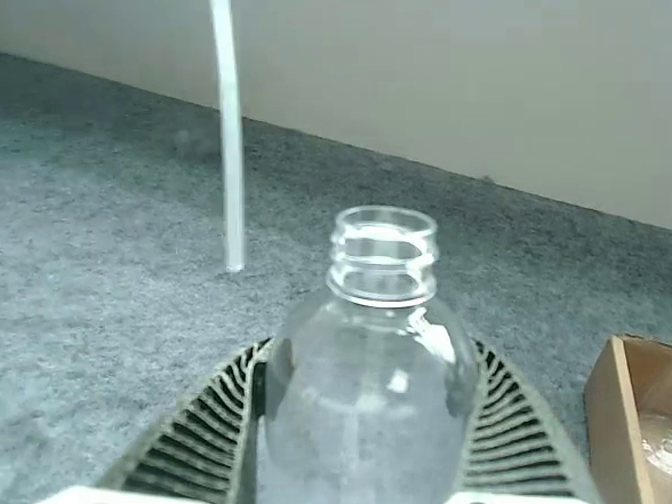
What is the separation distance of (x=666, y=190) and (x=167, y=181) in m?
0.40

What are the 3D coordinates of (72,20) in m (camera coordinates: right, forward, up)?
(-0.259, 0.514, 0.228)

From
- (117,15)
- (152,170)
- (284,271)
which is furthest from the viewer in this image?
(117,15)

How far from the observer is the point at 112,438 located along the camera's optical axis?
0.751 ft

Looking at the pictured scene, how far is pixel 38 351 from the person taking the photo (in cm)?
26.0

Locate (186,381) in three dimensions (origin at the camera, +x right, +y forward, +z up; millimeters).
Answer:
(-73, 256, -63)

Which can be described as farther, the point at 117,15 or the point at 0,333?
the point at 117,15

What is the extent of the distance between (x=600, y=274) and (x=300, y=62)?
0.30 meters

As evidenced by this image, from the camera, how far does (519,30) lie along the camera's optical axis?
0.39m

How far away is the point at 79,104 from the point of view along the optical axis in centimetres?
48.2

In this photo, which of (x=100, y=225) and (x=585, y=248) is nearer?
(x=100, y=225)

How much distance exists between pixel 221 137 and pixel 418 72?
0.18 meters

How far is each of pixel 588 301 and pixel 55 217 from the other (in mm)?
356

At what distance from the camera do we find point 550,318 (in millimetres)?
322

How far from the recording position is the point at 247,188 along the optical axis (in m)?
0.40

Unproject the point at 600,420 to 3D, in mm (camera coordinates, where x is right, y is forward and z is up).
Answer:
(126, 243, -80)

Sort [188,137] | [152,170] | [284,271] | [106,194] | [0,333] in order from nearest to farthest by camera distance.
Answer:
[0,333]
[284,271]
[106,194]
[152,170]
[188,137]

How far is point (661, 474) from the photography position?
0.783 feet

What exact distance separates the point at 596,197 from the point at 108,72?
0.48m

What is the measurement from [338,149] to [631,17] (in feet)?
0.81

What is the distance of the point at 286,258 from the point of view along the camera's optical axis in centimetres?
33.9

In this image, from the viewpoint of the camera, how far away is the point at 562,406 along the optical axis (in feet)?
0.88

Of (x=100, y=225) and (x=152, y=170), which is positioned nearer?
(x=100, y=225)
